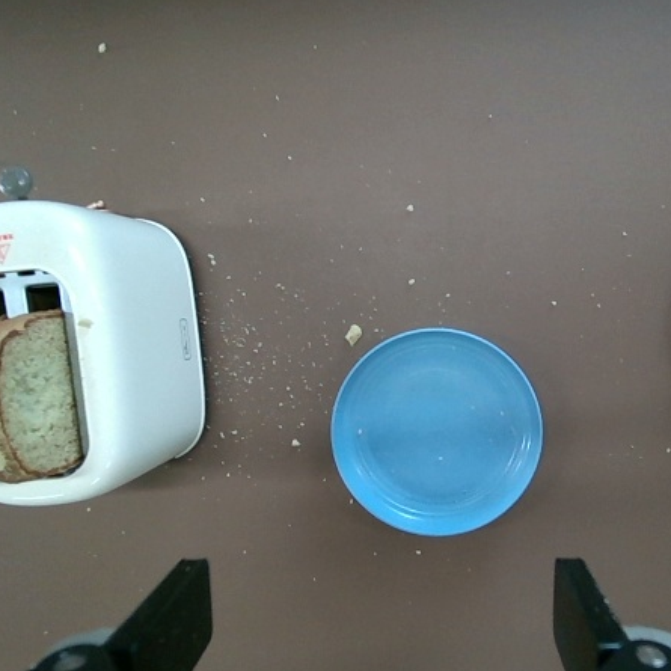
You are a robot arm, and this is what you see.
> Suppose someone pokes the white toaster so it slides right in the picture; does it go away from the centre or toward the centre of the frame?
(1) toward the centre
(2) away from the centre
(1)
> To tow the white toaster toward the nearer side edge of the picture, do you pull it right?
(1) no
(2) yes
(1)
> If the image were flipped top to bottom before planning, on which side, right or left, would the blue plate located at 438,425 appear?
(1) left
(2) right
(2)
